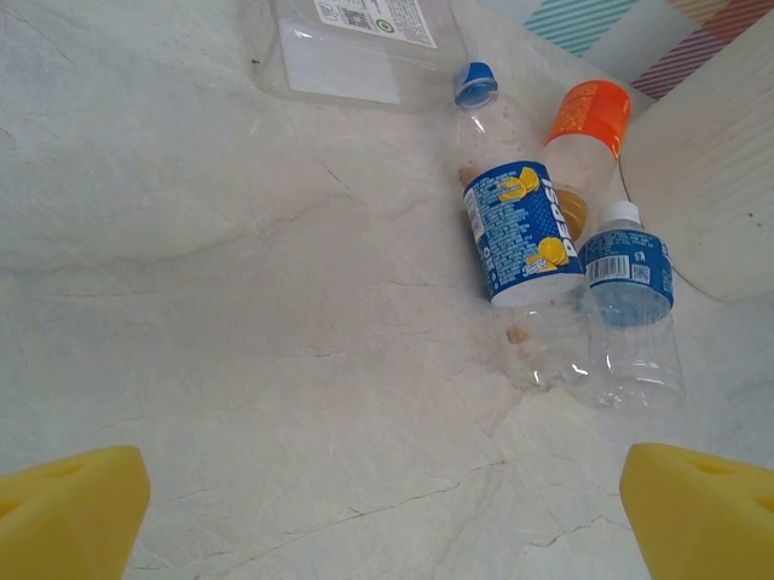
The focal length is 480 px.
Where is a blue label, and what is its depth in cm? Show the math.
Location: (525, 244)
Endpoints: (475, 237), (561, 214)
Span in pixels = sqrt((561 - 475)^2 + (237 - 214)^2) = 89 px
True span ≈ 5.4 cm
Depth = focal length * true span / span in pixels = 480 * 5.4 / 89 = 29.1 cm
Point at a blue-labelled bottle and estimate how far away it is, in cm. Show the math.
Location: (549, 326)
Endpoints: (483, 63), (562, 383)
Span in pixels = sqrt((562 - 483)^2 + (383 - 63)^2) = 330 px
True span ≈ 23.2 cm
Depth = focal length * true span / span in pixels = 480 * 23.2 / 330 = 33.7 cm
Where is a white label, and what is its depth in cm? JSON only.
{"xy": [388, 18], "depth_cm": 29.7}
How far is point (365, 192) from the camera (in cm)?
30.3
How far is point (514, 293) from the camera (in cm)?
29.2
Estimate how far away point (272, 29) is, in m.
0.262
